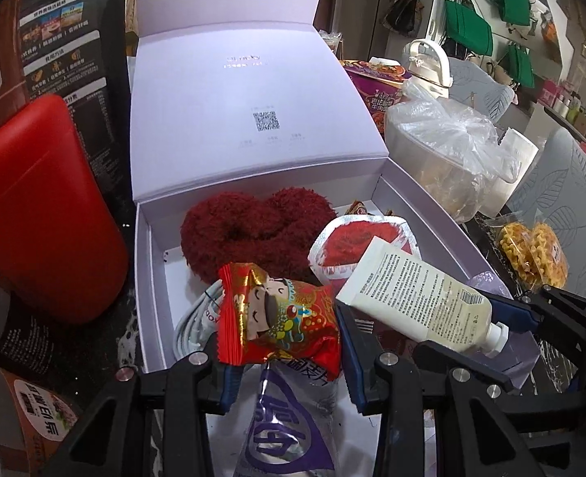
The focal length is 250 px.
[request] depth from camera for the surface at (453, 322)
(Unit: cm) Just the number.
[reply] 10.9
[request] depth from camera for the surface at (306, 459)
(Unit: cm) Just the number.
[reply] 8.0
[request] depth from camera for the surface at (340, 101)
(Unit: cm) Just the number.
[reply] 21.7
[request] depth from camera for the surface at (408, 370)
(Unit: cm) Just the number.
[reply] 6.8
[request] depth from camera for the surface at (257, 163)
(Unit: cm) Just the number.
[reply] 17.9
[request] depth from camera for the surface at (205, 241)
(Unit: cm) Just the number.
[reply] 14.1
